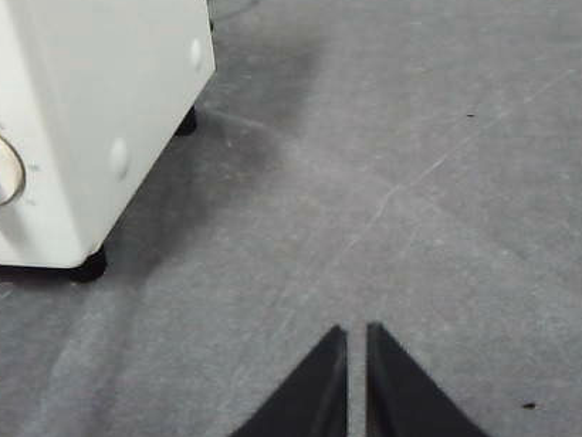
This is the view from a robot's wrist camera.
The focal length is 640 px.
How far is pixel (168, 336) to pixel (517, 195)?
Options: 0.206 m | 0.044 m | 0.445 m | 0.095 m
0.206 m
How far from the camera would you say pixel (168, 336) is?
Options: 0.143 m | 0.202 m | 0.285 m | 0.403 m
0.285 m
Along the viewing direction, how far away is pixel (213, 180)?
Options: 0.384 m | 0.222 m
0.384 m
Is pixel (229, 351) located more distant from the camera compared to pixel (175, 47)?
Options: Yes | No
No
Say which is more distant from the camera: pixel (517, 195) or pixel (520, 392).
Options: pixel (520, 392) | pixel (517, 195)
pixel (517, 195)
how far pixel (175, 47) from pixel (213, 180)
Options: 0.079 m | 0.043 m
0.079 m
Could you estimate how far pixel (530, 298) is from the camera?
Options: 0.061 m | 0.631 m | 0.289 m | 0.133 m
0.289 m
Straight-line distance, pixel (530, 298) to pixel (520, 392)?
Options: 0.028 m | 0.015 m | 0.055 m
0.055 m
